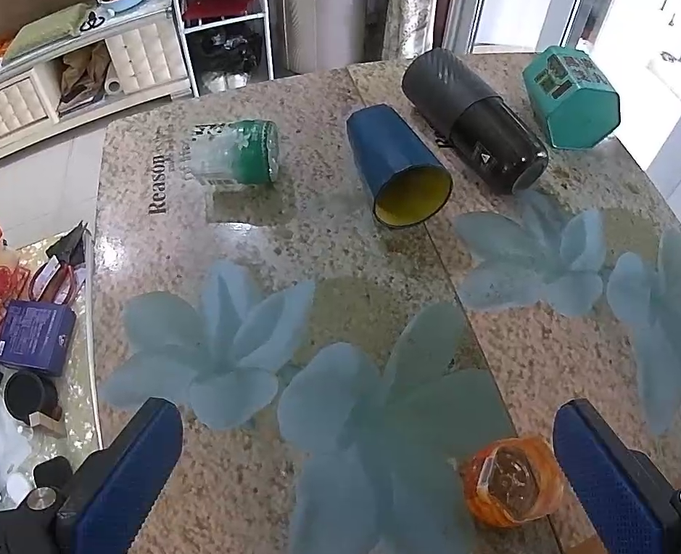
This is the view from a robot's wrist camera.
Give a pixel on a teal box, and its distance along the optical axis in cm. (573, 99), 41.6 cm
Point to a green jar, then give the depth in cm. (237, 152), 39.9 cm
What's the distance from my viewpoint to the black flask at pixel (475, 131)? Looks like 41.6 cm.
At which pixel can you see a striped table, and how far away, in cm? There isn't a striped table in this view.
